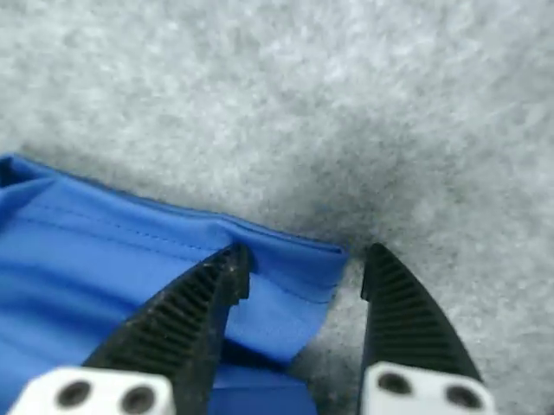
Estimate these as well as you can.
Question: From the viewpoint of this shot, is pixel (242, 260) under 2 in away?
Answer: no

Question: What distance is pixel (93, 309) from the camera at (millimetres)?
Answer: 140 mm

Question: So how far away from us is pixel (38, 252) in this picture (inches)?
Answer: 5.1 in

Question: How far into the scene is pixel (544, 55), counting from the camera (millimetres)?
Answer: 82 mm

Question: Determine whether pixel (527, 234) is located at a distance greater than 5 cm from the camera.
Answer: yes

